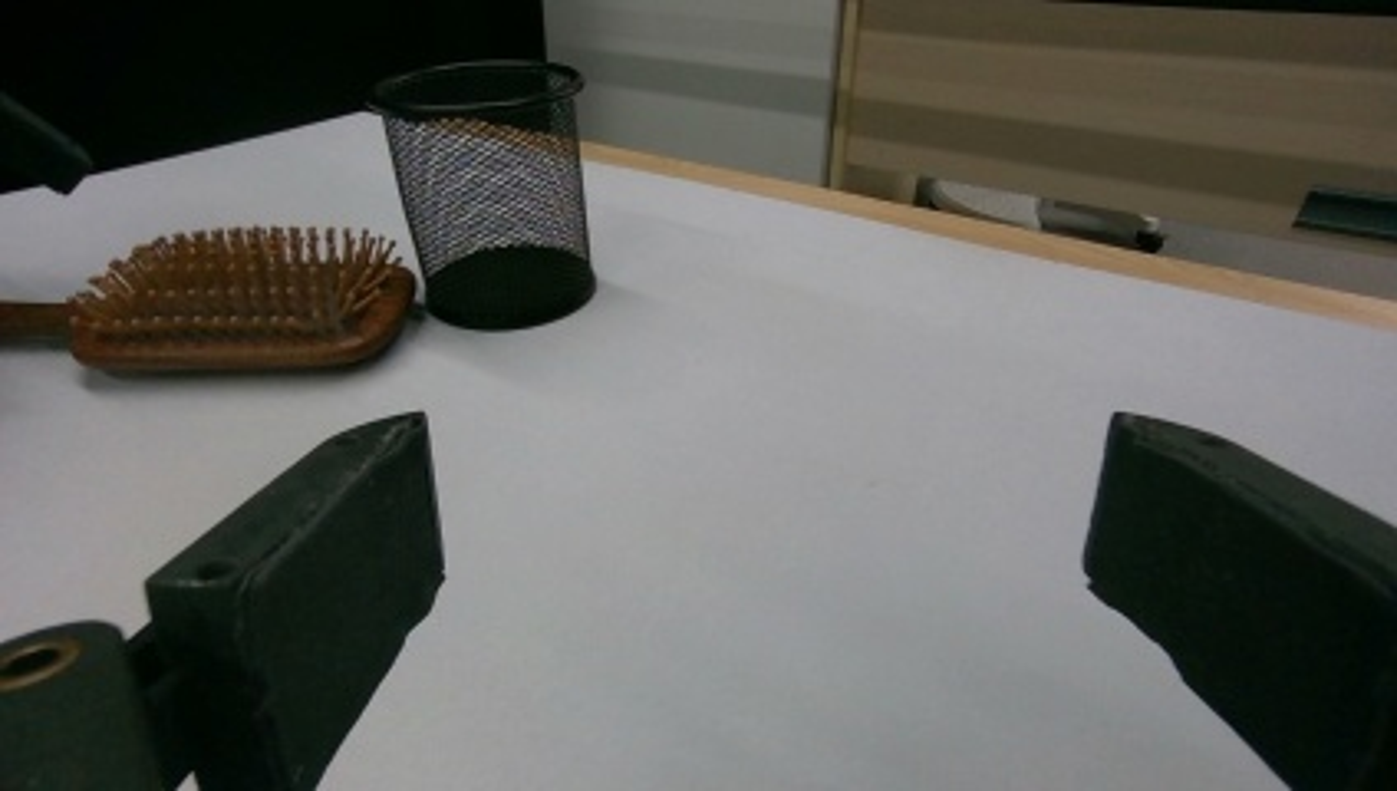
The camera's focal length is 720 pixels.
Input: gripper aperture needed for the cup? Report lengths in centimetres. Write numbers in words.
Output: seven centimetres
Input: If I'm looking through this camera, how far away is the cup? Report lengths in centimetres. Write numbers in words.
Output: twenty-seven centimetres
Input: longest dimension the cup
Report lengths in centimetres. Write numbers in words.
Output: thirteen centimetres
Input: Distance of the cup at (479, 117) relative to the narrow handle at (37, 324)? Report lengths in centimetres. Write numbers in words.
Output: twenty-two centimetres
